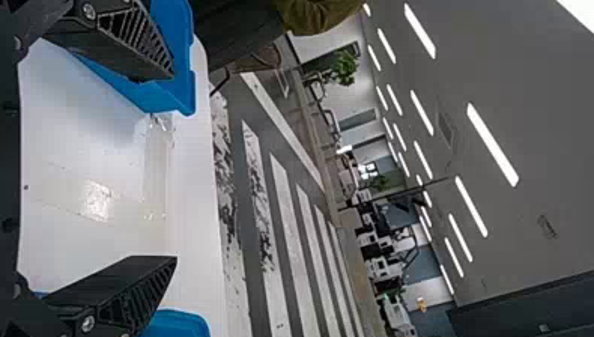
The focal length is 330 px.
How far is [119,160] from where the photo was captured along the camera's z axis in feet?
1.47

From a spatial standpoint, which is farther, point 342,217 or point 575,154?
point 342,217

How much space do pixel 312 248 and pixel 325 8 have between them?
3.50 m

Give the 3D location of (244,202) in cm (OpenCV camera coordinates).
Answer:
(-45.1, 28.9, 279.7)

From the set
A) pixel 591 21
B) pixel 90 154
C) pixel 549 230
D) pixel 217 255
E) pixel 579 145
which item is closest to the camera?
pixel 90 154

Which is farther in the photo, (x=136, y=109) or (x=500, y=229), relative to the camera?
(x=500, y=229)

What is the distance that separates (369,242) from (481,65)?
6358 millimetres

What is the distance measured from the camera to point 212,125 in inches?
107.17

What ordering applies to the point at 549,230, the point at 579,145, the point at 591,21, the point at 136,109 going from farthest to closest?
the point at 549,230
the point at 579,145
the point at 591,21
the point at 136,109

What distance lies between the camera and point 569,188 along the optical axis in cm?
307.8

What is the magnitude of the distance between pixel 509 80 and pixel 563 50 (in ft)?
2.95

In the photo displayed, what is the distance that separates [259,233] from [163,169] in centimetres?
241.6

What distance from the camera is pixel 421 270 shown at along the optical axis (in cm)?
962.3

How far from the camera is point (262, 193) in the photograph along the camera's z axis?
10.814 ft

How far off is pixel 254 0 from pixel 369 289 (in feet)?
22.58

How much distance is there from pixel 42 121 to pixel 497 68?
13.702 ft

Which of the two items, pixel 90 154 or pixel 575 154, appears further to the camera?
pixel 575 154

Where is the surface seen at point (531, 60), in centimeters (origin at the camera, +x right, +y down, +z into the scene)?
(213.4, -98.0, 295.8)

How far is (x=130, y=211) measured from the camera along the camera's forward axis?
432mm

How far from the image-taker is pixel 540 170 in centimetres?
344.4

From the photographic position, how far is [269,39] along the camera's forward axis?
159.2 centimetres

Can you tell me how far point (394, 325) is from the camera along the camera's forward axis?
8373 millimetres

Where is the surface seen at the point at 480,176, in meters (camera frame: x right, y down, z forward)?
(2.889, 0.130, 5.149)
